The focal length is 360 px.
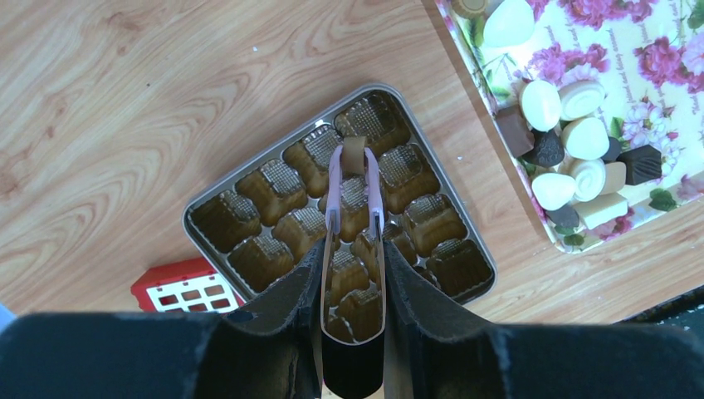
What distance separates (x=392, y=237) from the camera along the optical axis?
0.319m

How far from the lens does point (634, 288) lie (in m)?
0.345

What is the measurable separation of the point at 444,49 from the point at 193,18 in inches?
7.43

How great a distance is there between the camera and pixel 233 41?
0.270 m

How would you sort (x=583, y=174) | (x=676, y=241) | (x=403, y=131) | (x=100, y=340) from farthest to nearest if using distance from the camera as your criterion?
(x=676, y=241) > (x=583, y=174) > (x=403, y=131) > (x=100, y=340)

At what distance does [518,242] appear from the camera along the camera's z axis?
1.075ft

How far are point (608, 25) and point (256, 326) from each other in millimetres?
317

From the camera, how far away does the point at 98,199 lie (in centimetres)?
31.7

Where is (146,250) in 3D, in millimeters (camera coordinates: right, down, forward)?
(-199, 45, 335)

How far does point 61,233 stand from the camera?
0.330m

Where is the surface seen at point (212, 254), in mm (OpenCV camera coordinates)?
(-111, 40, 274)

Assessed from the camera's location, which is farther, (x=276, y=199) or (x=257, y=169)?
(x=276, y=199)

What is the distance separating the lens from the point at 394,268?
0.109 m

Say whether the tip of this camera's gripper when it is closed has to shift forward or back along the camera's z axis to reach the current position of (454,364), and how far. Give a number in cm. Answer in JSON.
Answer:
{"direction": "back", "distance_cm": 10.0}

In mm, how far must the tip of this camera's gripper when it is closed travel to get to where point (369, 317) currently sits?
183

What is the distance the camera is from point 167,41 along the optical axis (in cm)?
27.0

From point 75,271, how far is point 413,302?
390mm

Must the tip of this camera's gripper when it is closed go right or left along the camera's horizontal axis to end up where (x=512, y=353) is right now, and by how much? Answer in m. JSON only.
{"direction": "right", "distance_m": 0.017}

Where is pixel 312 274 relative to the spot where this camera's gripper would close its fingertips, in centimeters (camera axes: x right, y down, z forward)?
(-1.2, 0.3, -4.7)

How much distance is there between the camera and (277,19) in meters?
0.264

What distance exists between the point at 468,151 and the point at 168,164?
254 mm

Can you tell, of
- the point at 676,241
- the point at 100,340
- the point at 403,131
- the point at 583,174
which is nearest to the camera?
the point at 100,340

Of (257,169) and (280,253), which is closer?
(257,169)

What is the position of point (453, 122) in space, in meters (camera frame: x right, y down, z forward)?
(0.077, -0.065, 0.290)

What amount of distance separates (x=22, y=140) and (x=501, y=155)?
401 millimetres

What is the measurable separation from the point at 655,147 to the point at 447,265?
195mm

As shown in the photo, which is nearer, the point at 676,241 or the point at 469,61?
the point at 469,61
